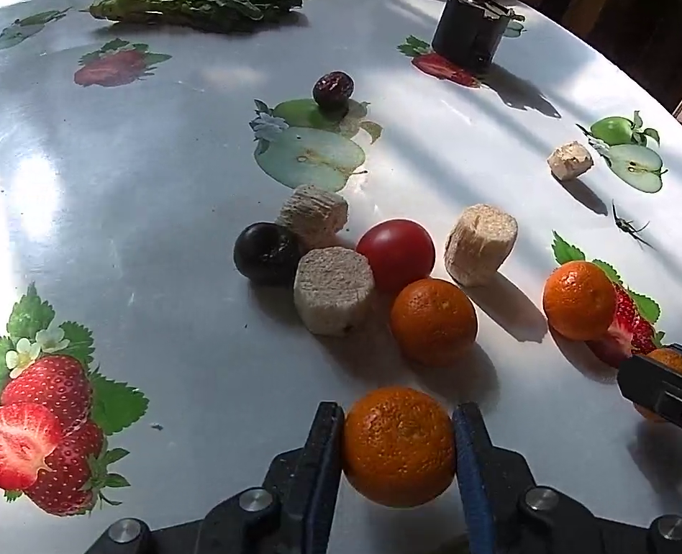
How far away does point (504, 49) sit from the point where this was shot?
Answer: approximately 40.4cm
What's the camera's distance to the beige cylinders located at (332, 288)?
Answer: approximately 15.7cm
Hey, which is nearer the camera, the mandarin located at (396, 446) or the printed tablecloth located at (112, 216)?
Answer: the mandarin
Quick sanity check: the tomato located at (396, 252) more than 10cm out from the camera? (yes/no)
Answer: yes
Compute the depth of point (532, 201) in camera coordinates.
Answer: approximately 24.5cm
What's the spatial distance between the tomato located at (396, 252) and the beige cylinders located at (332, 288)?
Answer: approximately 3.2cm
